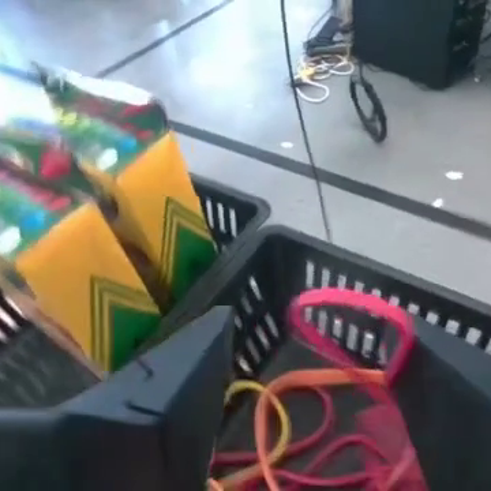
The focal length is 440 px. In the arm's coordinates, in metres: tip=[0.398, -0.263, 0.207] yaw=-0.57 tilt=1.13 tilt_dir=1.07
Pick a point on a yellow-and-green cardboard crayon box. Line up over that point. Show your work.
Yellow-and-green cardboard crayon box: pixel (30, 231)
Where the gripper would land: (334, 440)
Gap right in the image ≈ -0.074 m
Gap up in the image ≈ 0.024 m
Image right, in the arm's axes = (cos(yaw), sin(yaw)) = (cos(-0.57), sin(-0.57)) = (0.842, -0.540)
Image up, in the arm's axes = (-sin(yaw), cos(yaw)) = (0.540, 0.842)
Move = gap right * image right + gap up * image up = -0.074 * (0.842, -0.540) + 0.024 * (0.540, 0.842) = (-0.049, 0.060) m
New position = tip + move = (0.398, -0.263) + (-0.049, 0.060) = (0.349, -0.203) m
Length of the move = sqrt((-0.049)^2 + 0.060^2) = 0.077 m
Already lined up (within 0.02 m)? 0.077 >= 0.02, so no
